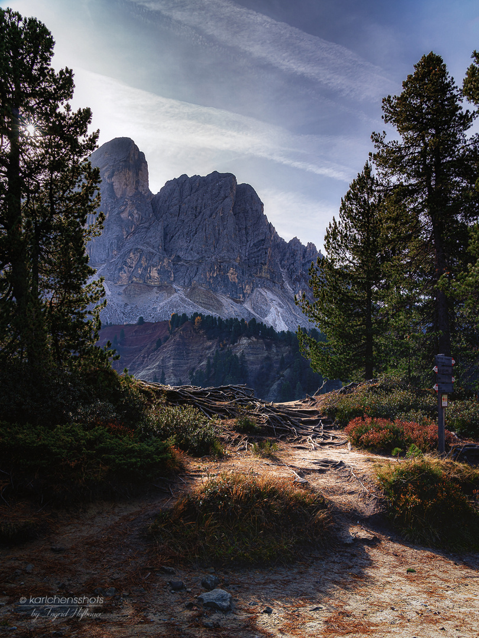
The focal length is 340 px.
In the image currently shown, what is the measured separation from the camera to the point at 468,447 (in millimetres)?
9234

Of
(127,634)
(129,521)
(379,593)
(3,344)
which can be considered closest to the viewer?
(127,634)

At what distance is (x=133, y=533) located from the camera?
4723mm

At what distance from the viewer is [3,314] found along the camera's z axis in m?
7.69

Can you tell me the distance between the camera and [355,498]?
6.53 metres

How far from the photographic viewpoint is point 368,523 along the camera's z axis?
19.7ft

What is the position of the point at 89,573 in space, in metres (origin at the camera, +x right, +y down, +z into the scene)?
(-1.70, 2.88, 3.79)

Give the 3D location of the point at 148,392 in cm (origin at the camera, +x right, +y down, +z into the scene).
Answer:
(-320, 258, 1173)

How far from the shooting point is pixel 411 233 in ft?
49.6

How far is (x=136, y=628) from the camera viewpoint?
9.66ft

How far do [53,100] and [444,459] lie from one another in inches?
548

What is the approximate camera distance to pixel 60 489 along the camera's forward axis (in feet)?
16.7

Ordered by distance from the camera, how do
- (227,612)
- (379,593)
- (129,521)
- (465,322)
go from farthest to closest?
(465,322)
(129,521)
(379,593)
(227,612)

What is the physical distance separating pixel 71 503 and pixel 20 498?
696mm

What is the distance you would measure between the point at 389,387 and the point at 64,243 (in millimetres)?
13973

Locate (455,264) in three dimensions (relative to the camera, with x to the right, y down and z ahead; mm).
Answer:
(9314, -2364, 14477)

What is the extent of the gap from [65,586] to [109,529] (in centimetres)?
127

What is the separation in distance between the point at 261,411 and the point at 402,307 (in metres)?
8.33

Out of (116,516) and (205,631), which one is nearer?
(205,631)

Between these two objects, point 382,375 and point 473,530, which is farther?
point 382,375

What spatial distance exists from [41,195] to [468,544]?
12895mm

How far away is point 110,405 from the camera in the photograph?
8203mm

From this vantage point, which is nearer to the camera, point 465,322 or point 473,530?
point 473,530
